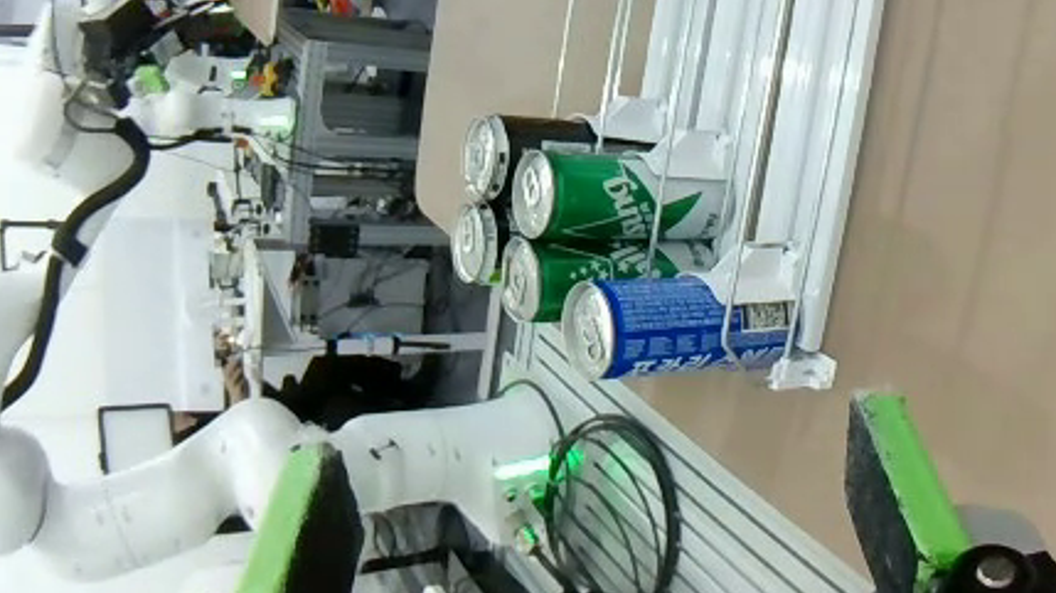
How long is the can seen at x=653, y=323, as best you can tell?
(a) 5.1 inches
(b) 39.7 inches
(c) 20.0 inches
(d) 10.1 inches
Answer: a
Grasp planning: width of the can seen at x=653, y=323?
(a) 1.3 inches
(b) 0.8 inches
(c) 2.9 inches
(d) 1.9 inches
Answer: d
